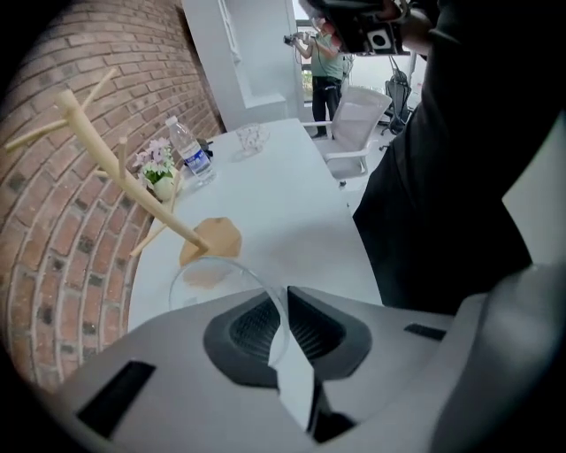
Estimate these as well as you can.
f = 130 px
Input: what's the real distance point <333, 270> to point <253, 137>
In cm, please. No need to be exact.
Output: Roughly 48 cm.
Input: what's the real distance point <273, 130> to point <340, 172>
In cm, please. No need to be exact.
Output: Roughly 54 cm.
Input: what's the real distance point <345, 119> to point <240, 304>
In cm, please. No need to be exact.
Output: Roughly 117 cm.
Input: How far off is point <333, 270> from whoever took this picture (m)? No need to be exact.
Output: Looks like 0.22 m.
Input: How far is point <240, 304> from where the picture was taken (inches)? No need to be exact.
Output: Close to 3 in.
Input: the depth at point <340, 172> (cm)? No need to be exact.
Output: Roughly 85 cm from the viewpoint.
